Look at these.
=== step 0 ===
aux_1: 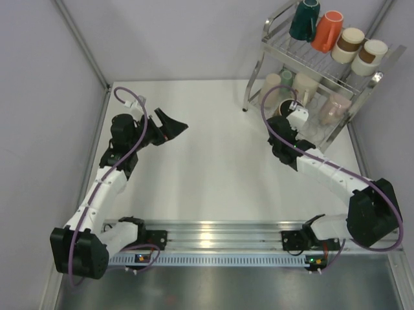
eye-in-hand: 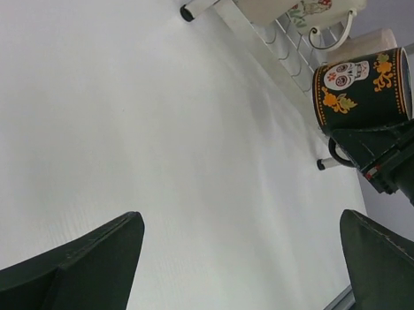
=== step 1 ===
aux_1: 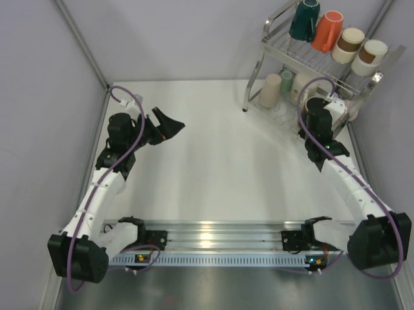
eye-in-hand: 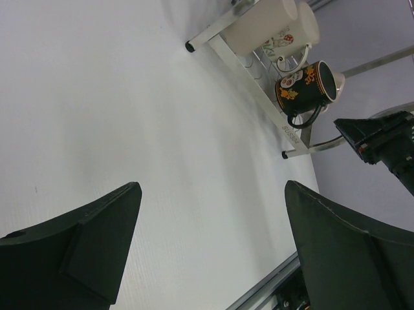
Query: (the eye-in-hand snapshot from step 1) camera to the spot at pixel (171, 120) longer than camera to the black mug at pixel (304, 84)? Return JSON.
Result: {"estimate": false}
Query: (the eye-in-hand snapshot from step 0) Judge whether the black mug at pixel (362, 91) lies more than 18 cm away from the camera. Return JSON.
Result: {"estimate": true}
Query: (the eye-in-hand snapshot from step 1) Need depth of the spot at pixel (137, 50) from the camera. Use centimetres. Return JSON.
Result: {"estimate_cm": 42.7}
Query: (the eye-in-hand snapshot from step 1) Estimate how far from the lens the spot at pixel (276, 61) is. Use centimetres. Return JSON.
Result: {"estimate_cm": 63.6}
